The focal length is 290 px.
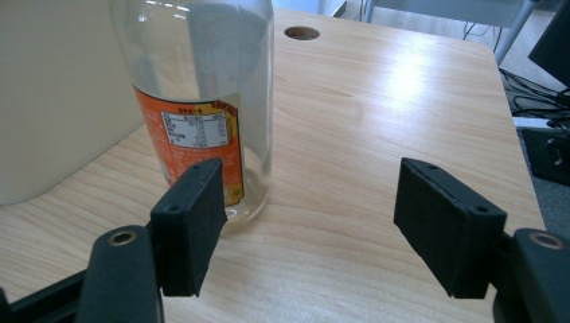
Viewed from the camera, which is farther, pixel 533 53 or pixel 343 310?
pixel 533 53

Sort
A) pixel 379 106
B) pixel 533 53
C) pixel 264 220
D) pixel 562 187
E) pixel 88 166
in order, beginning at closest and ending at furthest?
pixel 264 220 → pixel 88 166 → pixel 379 106 → pixel 562 187 → pixel 533 53

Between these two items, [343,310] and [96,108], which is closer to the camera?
[343,310]

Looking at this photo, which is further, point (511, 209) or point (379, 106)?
point (379, 106)

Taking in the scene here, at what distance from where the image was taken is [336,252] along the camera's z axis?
17.1 centimetres

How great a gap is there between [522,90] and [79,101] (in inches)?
79.21

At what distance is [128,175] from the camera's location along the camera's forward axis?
208mm

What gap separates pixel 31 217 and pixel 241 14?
0.604 ft

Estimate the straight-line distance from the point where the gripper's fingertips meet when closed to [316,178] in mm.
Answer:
102

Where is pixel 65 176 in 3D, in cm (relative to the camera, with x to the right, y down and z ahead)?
(-15.3, 1.1, 20.3)

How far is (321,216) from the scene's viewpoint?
0.189 m

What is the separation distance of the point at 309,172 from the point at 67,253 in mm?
157

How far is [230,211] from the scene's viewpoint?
0.161 m

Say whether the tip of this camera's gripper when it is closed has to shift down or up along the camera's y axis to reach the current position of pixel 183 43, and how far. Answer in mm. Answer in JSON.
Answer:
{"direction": "up", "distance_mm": 47}

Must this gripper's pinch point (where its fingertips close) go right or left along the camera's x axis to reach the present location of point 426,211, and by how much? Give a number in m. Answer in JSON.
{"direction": "right", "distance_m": 0.032}

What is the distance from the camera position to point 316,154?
0.231 meters

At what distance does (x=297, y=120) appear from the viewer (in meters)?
0.261

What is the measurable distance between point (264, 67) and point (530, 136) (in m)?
1.557

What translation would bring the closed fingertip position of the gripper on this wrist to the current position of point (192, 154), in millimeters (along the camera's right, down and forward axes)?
(-49, -10, 17)

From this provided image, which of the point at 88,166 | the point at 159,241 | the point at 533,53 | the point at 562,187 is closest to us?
the point at 159,241

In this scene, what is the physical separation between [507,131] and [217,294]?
279mm

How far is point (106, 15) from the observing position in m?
0.188

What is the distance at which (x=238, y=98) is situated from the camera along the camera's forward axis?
118 mm

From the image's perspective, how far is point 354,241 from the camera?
0.177m

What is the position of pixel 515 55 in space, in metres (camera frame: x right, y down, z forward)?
(1.474, -0.672, 1.850)

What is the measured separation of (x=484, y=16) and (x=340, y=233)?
184.5 centimetres

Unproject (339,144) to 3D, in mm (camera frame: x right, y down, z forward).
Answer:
(45, -14, 240)
